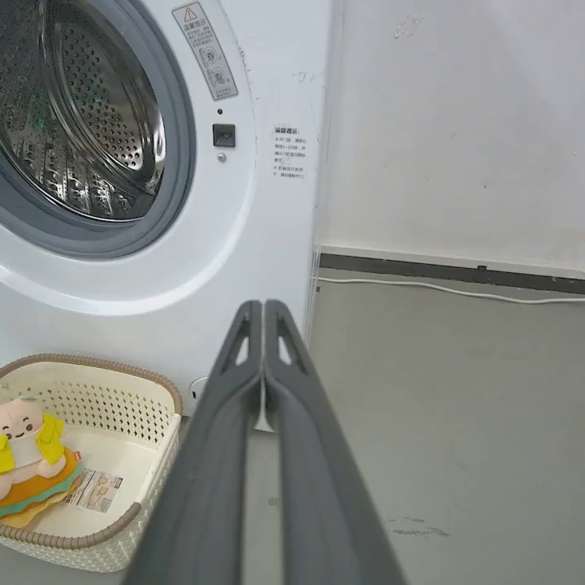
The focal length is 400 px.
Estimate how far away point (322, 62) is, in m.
0.323
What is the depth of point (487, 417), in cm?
68.0
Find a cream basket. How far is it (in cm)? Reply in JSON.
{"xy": [115, 403], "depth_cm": 62.4}
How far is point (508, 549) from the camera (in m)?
0.514
